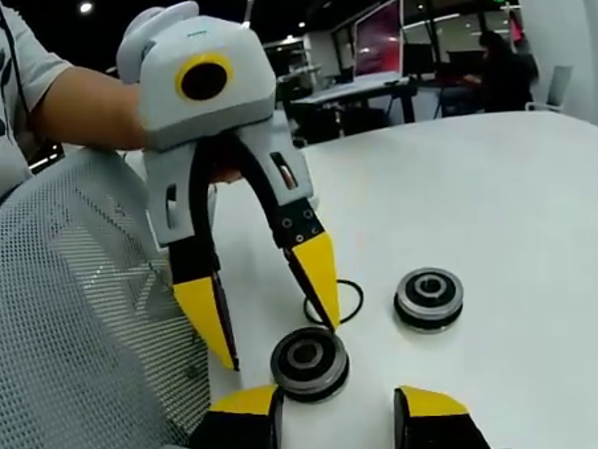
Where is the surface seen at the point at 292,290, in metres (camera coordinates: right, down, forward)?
(-0.006, 0.051, 0.212)

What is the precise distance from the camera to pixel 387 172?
37.1 cm

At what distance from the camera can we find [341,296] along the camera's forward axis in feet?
0.635

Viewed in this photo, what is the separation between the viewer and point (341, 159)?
1.529ft

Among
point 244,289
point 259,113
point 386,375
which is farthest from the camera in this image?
point 244,289

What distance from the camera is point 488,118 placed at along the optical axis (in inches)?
23.64

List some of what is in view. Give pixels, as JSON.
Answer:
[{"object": "thin black ring", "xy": [361, 297]}]

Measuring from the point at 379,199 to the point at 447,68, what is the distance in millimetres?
2657

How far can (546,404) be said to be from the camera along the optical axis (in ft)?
0.249

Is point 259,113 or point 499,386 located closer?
point 499,386

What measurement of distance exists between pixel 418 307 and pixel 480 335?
44 mm

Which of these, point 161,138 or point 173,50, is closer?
point 173,50

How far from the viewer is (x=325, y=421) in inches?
4.57

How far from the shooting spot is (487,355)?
0.384ft

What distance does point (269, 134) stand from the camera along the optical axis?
16.3 centimetres

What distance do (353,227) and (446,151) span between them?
265 mm

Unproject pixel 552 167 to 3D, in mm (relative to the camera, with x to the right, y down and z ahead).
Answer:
(375, -99, 289)

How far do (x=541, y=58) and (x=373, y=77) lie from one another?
1.868m
